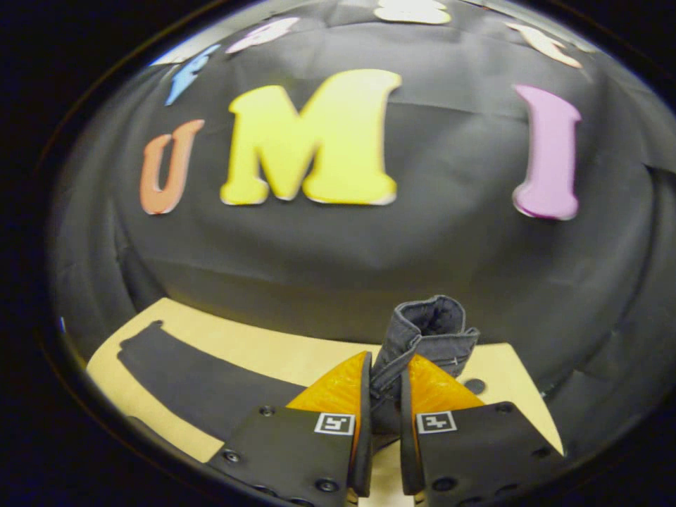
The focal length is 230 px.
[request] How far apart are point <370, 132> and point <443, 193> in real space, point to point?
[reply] Approximately 0.16 m.
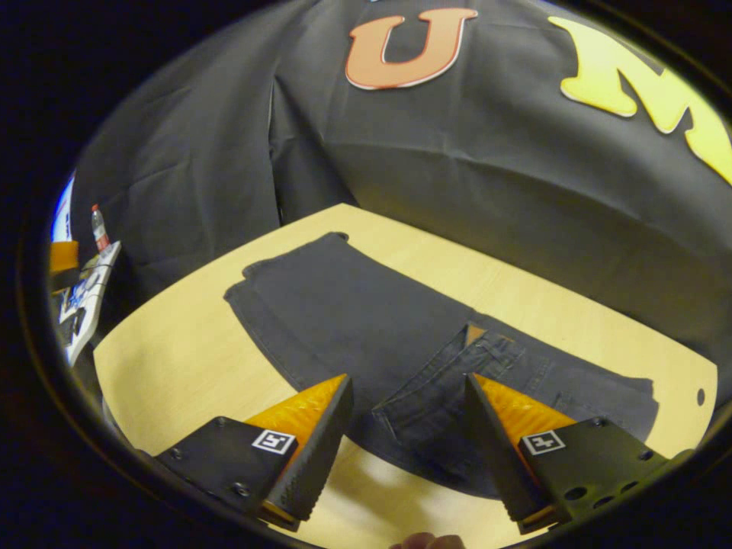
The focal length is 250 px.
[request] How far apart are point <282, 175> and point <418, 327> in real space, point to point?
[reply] Approximately 0.63 m.
